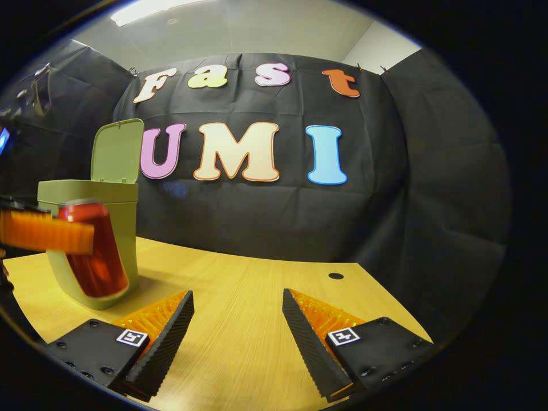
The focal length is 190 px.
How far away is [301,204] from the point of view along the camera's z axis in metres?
0.729

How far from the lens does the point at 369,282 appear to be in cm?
52.0

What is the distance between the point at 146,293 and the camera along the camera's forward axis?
315 millimetres

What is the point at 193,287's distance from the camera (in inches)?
16.19

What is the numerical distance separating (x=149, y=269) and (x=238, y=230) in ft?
1.324

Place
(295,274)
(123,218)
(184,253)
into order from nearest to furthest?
(123,218) < (295,274) < (184,253)

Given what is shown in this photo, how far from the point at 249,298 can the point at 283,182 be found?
502 mm

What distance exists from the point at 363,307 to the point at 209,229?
68.9 cm

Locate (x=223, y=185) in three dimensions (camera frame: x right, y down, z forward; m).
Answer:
(-0.210, -0.098, 0.741)

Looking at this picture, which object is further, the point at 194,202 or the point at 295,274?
the point at 194,202

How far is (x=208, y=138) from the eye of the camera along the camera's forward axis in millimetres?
741

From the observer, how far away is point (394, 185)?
2.295 ft

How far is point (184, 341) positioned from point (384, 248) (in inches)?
33.35

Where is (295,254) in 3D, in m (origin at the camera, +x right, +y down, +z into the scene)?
(0.096, 0.231, 0.743)

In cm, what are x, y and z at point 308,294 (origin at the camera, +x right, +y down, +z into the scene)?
(11.0, 28.1, 45.5)

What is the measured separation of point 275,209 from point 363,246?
1.447ft

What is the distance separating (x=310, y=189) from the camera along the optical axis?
725mm

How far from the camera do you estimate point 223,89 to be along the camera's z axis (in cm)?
73.6

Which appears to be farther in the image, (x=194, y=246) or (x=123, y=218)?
(x=194, y=246)

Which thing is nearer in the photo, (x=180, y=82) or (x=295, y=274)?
(x=295, y=274)

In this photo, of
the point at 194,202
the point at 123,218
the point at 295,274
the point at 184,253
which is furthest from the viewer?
the point at 194,202

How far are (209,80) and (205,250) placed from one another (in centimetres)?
103.9

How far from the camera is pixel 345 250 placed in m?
0.732
